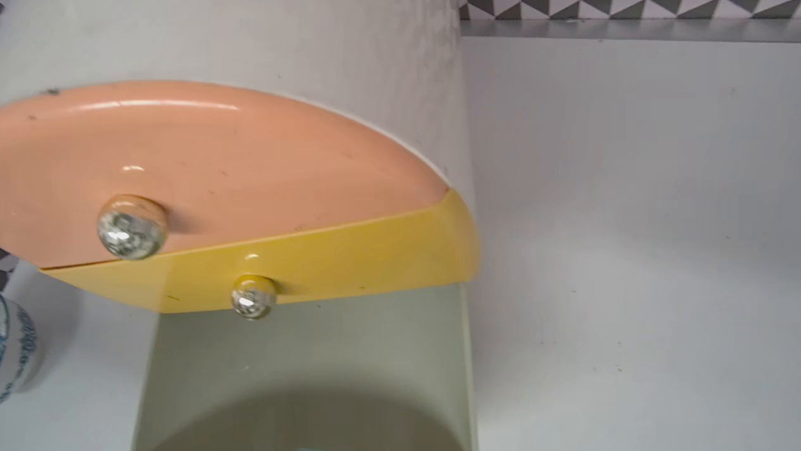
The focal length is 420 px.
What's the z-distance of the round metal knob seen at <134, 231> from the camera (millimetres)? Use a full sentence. From the lens, the round metal knob seen at <134, 231> is about 139 mm away.
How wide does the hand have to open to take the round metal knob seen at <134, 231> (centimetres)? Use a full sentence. In reality, the round metal knob seen at <134, 231> is 2.2 cm wide.
